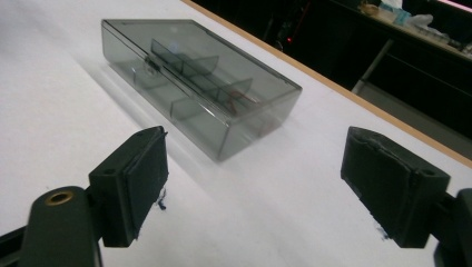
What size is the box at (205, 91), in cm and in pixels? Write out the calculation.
Physical size: about 19.6 cm
Opposite edges: (102, 28), (269, 130)
Size in the image = sqrt((269 - 102)^2 + (130 - 28)^2) = 196 px
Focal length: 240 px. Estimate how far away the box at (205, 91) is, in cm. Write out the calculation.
Distance from the camera = focal length * physical size / size in the image = 240 * 19.6 / 196 = 24.0 cm
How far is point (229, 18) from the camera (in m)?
1.454
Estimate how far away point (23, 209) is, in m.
0.135
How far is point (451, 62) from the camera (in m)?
0.848
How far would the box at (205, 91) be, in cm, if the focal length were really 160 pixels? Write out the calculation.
Distance from the camera = focal length * physical size / size in the image = 160 * 19.6 / 196 = 16.0 cm
